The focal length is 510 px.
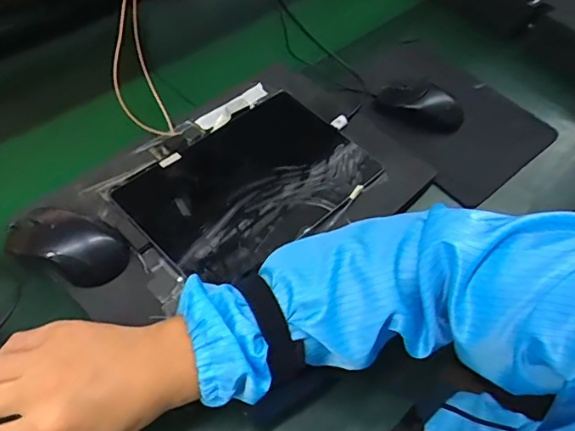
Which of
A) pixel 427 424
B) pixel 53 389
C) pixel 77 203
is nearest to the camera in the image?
pixel 53 389

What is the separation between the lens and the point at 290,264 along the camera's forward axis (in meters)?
0.399

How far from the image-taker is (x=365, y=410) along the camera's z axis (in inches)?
17.61

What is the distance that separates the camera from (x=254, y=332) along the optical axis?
370mm

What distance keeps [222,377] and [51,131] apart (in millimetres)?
476

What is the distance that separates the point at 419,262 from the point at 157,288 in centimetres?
24.1

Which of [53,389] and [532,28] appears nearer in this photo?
[53,389]

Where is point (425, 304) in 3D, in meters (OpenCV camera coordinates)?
(0.104, 0.067, 0.389)

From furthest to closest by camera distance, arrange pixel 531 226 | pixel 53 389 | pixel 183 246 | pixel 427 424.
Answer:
pixel 183 246
pixel 427 424
pixel 531 226
pixel 53 389

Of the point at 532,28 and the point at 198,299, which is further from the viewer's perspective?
the point at 532,28

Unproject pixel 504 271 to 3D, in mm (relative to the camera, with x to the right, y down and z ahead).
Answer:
(149, 38, 352)

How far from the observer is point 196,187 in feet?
2.497

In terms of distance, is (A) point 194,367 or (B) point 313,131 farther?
(B) point 313,131

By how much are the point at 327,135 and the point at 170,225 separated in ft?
1.034

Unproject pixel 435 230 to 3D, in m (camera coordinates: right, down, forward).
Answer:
(0.111, 0.011, 0.384)

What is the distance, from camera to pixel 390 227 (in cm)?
41.4

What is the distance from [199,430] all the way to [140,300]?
12.5 cm

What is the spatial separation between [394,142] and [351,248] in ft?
0.937

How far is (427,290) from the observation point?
38.6cm

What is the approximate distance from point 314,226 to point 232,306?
0.173 m

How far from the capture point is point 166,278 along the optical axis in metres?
0.483

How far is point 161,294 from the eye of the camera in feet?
1.555

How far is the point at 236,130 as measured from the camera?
0.680 meters
